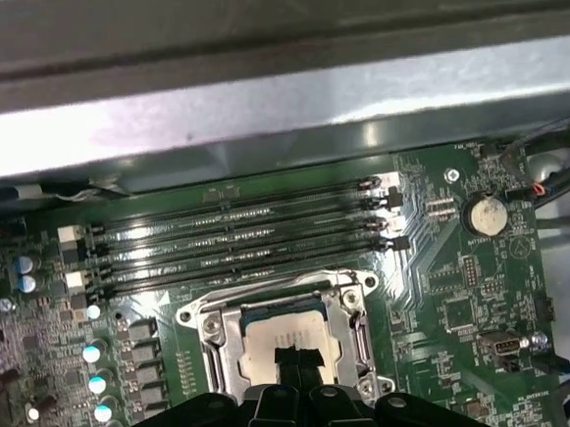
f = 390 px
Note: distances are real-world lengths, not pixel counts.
Q: Any idea how far pixel [74, 390] is from pixel [333, 356]?
A: approximately 5.1 inches
Q: At what distance from the camera does pixel [257, 359] appear?
A: approximately 7.5 inches
Q: Depth reading at pixel [486, 126]?
A: approximately 7.3 inches
Q: Pixel [333, 356] vs pixel [429, 410], which is nearer the lens?
A: pixel [429, 410]
Q: what depth is pixel [74, 390] at
A: approximately 7.4 inches
Q: How far is pixel [486, 126] away from pixel [152, 199]?
A: approximately 6.5 inches
